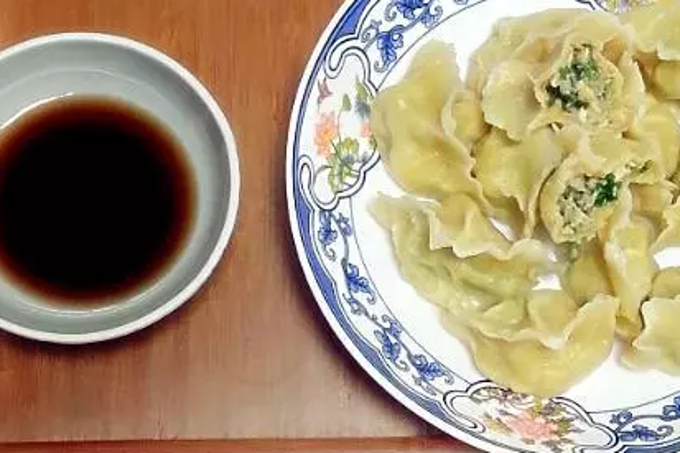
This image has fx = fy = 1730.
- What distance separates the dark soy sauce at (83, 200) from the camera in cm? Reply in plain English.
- Seen from the camera, the dark soy sauce at (83, 200) lies at a depth of 59.4 cm.
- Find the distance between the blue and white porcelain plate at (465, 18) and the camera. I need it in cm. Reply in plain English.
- From the viewpoint of this photo, the blue and white porcelain plate at (465, 18) is 60.7 cm away.
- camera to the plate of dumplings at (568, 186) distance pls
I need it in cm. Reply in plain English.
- The camera sees the plate of dumplings at (568, 186) at a depth of 58.2 cm.
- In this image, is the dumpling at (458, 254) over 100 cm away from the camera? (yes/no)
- No
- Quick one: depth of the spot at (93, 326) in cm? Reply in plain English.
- The distance between the lens and the spot at (93, 326) is 56.9 cm.
